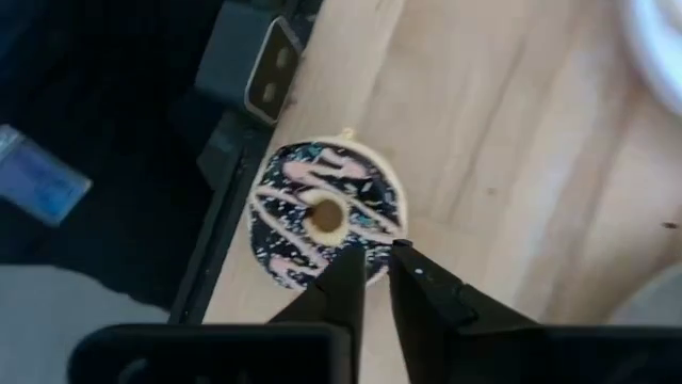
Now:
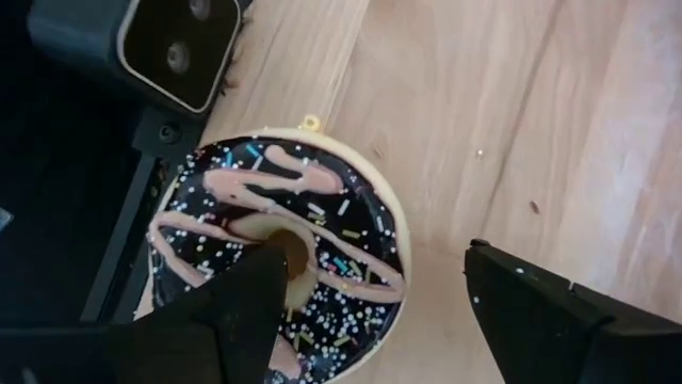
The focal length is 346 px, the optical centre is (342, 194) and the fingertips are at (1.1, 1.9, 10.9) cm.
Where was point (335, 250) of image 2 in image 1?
[360, 212]
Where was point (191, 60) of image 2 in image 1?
[275, 92]
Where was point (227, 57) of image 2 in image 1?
[291, 85]
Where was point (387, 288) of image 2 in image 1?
[390, 235]
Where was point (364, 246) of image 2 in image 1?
[378, 210]
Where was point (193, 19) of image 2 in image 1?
[277, 68]
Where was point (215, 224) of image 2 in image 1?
[290, 194]
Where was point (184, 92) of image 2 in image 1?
[269, 111]
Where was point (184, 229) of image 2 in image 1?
[273, 197]
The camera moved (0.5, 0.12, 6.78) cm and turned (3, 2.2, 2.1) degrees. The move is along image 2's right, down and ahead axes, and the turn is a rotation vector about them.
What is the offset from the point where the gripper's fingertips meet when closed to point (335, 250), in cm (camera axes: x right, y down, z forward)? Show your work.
Match in image 1: (360, 212)
Lens distortion: small
Without the rotation = (360, 212) rotated by (-3, -2.2, -2.1) degrees = (348, 230)
Parallax in y = 230 − 250 = -20 px
Pixels from centre = 230 − 194 = 36 px
Depth = (focal length × move down − pixels from centre × move ahead) / parallax = (346 × 0.12 − 36 × 6.78) / (-20) = (41.52 − 244.08) / (-20) = -202.56 / (-20) = 10.1 cm
Right of the camera = (x − centre x) × depth / focal length = (335 − 342) × 10.1 / 346 = -0.2 cm
Down from the camera = (y − centre y) × depth / focal length = (250 − 194) × 10.1 / 346 = 1.6 cm
From the fingertips = (right, down, depth) − fingertips = (-0.2, 1.6, 10.1) − (1.1, 1.9, 10.9) = (-1.3, -0.3, -0.8) cm
Between the fingers? yes
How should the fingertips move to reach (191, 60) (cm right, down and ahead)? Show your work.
Match in image 1: (275, 92)
Lens distortion: small
Without the rotation = (275, 92) rotated by (-3, -2.2, -2.1) degrees = (259, 113)
Parallax in x = 259 − 191 = 68 px
Pixels from centre = 259 − 342 = -83 px
Depth = (focal length × move right − pixels from centre × move ahead) / parallax = (346 × 0.5 − (-83) × 6.78) / 68 = (173 − (-562.74)) / 68 = 735.74 / 68 = 10.8 cm
Right of the camera = (x − centre x) × depth / focal length = (191 − 342) × 10.8 / 346 = -4.7 cm
Down from the camera = (y − centre y) × depth / focal length = (60 − 194) × 10.8 / 346 = -4.2 cm
From the fingertips = (right, down, depth) − fingertips = (-4.7, -4.2, 10.8) − (1.1, 1.9, 10.9) = (-5.8, -6.1, -0.1) cm
Between the fingers? no
